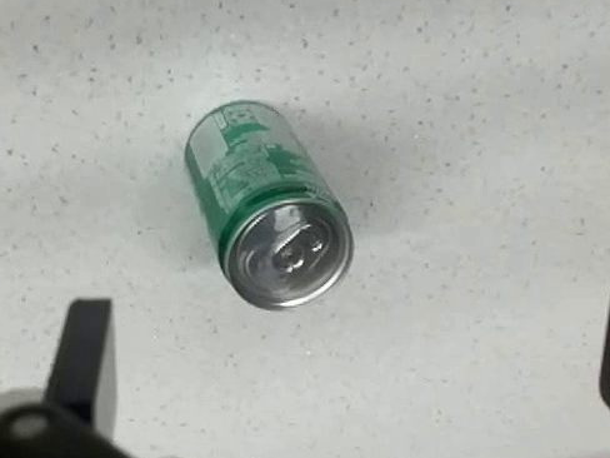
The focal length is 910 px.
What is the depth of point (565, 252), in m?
0.532
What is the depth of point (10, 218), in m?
0.459
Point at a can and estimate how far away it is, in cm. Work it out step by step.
Pixel: (271, 209)
Edges: (210, 236), (317, 171)
Size in the image = √((317 − 210)² + (236 − 171)²) = 125 px
Physical size ≈ 5.2 cm
Distance = focal length × physical size / size in the image = 910 × 5.2 / 125 = 37.9 cm
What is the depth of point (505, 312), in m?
0.547
